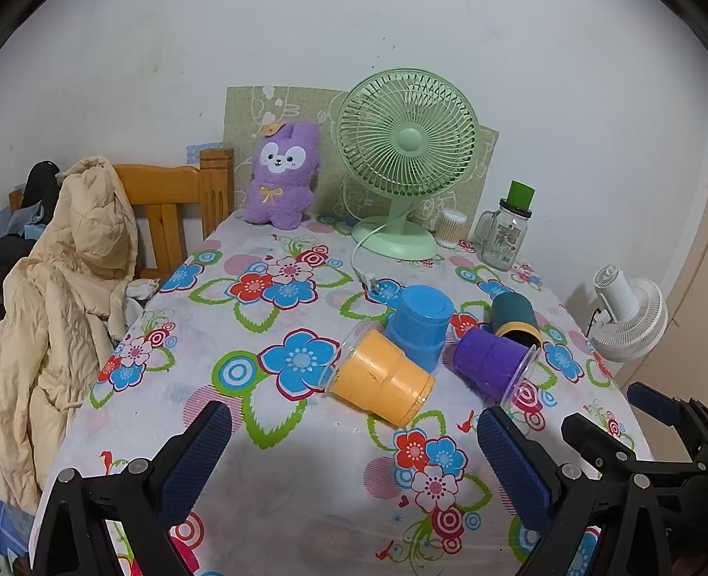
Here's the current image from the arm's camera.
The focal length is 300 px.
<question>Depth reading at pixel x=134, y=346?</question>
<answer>approximately 261 millimetres</answer>
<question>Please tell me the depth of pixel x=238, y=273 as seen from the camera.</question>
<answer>approximately 413 millimetres</answer>
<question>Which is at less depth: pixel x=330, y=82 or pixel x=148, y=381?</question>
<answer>pixel x=148, y=381</answer>
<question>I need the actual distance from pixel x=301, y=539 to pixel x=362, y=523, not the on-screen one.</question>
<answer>approximately 46 millimetres</answer>
